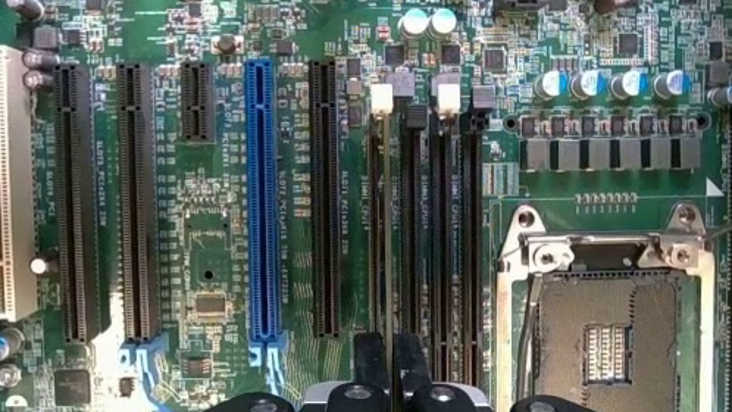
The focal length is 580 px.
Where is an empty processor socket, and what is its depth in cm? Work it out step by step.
Location: (603, 346)
Edges: (534, 348), (675, 351)
Apparent span = sqrt((675 - 534)^2 + (351 - 348)^2) = 141 px
Actual span: about 5.0 cm
Depth = focal length * actual span / apparent span = 580 * 5.0 / 141 = 20.6 cm
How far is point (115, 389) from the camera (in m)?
0.198
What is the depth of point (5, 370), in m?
0.194
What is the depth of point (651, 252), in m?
0.198
